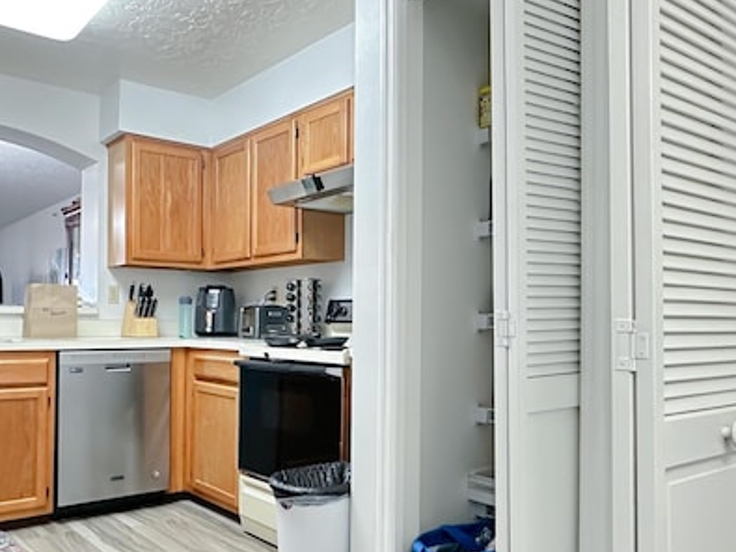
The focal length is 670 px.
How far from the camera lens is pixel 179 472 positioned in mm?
3451

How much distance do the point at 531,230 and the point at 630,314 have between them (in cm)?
28

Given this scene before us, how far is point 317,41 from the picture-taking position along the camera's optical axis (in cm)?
337

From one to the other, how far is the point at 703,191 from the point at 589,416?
0.52 m

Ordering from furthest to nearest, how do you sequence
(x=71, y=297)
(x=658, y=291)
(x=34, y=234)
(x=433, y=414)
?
1. (x=34, y=234)
2. (x=71, y=297)
3. (x=433, y=414)
4. (x=658, y=291)

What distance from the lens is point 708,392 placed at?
4.47ft

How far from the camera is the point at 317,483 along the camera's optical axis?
2.39 m

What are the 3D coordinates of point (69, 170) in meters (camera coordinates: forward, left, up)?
(5.47, 2.54, 0.89)

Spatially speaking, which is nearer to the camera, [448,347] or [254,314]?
[448,347]

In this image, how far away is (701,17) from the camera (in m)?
1.42

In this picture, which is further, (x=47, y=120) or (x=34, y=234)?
(x=34, y=234)

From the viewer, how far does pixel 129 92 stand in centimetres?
376

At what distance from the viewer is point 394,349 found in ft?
6.46

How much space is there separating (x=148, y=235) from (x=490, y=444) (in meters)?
2.42

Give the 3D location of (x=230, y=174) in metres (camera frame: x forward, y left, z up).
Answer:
(3.92, 0.82, 0.60)

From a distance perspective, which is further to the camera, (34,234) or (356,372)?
(34,234)

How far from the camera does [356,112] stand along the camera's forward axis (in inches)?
86.1

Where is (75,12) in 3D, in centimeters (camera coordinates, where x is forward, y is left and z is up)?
(253, 114, 102)

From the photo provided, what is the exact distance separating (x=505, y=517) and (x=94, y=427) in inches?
96.1

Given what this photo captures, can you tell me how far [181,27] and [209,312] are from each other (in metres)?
1.65

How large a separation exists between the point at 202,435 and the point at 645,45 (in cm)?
276

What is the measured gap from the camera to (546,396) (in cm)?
146

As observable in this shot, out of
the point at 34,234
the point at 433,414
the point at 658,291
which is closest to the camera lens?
the point at 658,291
